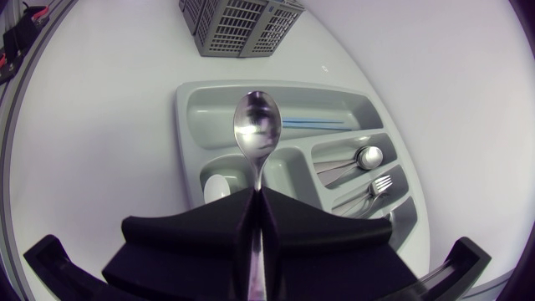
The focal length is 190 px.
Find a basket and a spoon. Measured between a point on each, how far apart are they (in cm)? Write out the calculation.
Basket: pixel (238, 28), depth ≈ 24.1 cm
Spoon: pixel (257, 114), depth ≈ 10.7 cm
Gap in the image plane ≈ 15.2 cm
Depth gap = 24.1 - 10.7 = 13.4 cm
Distance = sqrt(gap in the image plane^2 + depth gap^2) = sqrt(15.2^2 + 13.4^2) = 20.3 cm
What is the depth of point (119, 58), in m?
0.20
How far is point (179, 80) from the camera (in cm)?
22.5
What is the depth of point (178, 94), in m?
0.18
